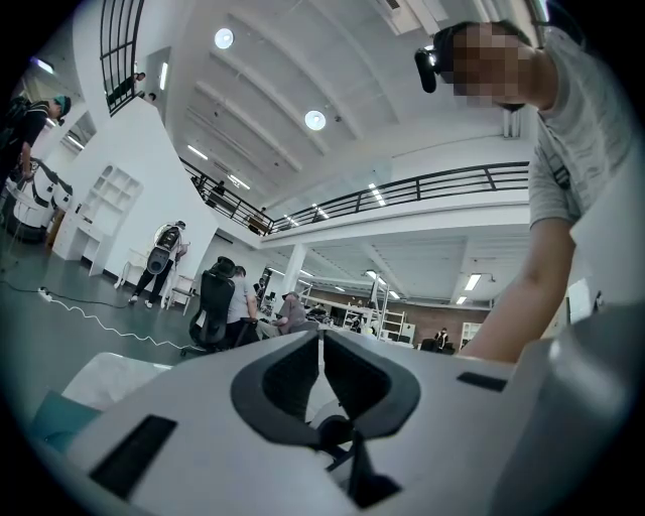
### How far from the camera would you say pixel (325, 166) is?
Close to 4.87 m.

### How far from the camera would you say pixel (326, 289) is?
Around 7.81 m.

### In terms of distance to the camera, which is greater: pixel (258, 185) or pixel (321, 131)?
The more distant is pixel (258, 185).

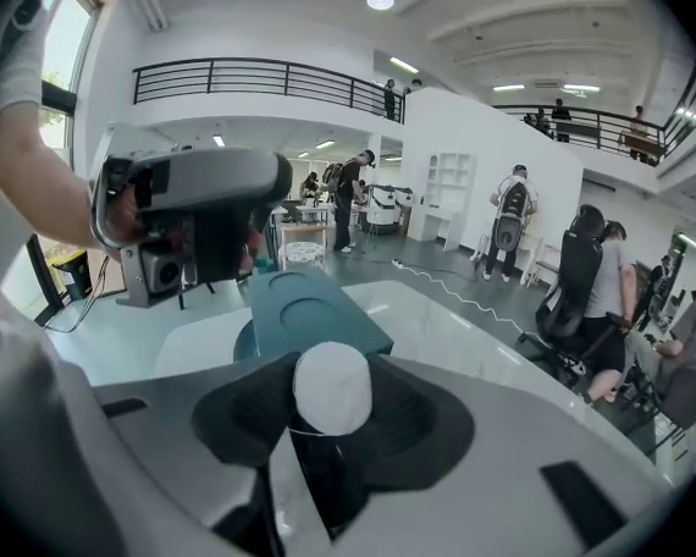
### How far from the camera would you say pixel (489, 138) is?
Close to 2.27 m.

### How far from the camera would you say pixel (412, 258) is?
Around 2.88 m.

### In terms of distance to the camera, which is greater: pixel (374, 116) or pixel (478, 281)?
The more distant is pixel (374, 116).

